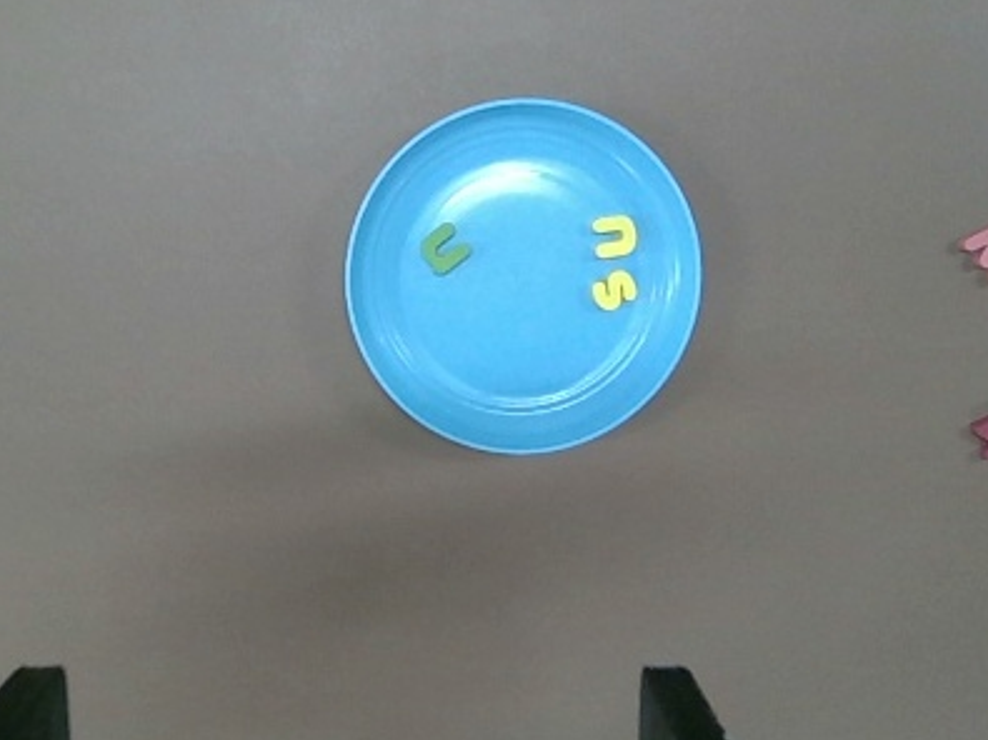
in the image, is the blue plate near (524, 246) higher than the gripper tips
yes

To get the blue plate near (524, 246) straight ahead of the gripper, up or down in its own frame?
up

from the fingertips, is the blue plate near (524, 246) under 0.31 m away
no

